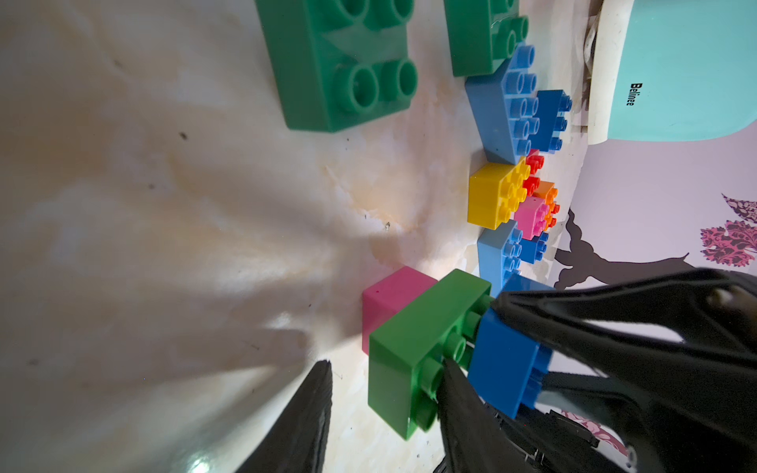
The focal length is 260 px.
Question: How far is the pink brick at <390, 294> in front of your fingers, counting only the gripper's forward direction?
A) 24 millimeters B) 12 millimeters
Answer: A) 24 millimeters

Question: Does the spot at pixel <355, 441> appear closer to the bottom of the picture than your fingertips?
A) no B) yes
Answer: B) yes

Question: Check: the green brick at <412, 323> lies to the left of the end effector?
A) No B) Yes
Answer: A) No

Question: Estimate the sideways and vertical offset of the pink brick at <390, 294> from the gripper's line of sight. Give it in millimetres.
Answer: Right: 4 millimeters, then up: 15 millimeters.

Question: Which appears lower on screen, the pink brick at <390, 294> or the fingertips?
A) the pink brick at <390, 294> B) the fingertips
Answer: B) the fingertips

